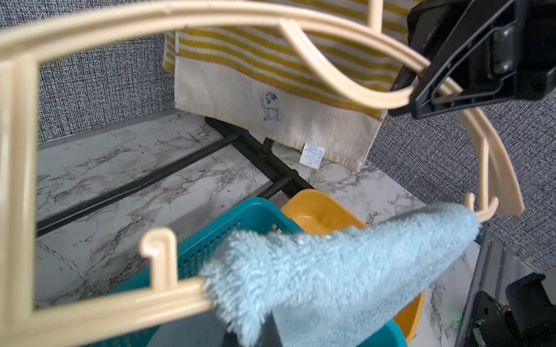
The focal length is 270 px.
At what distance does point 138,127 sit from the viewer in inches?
21.41

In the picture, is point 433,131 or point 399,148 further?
point 399,148

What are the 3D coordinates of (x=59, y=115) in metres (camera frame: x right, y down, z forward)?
(-0.416, -0.103, 0.454)

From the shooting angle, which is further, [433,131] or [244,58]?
[433,131]

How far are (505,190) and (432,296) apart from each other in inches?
13.34

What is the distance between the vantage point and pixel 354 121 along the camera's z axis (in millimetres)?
415

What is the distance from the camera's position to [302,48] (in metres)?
0.119

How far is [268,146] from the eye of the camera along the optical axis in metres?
0.560

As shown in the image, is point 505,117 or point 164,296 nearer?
point 164,296

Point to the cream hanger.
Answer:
[104, 23]

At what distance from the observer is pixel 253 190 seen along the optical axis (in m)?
0.549

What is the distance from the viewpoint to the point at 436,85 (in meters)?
0.176

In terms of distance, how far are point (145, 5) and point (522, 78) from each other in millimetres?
228

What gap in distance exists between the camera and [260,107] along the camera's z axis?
1.401 ft

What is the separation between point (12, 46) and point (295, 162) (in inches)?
23.55

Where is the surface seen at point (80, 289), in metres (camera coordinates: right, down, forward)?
(-0.258, 0.142, 0.324)

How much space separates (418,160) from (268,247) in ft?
2.511

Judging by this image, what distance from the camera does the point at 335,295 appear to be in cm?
11.2
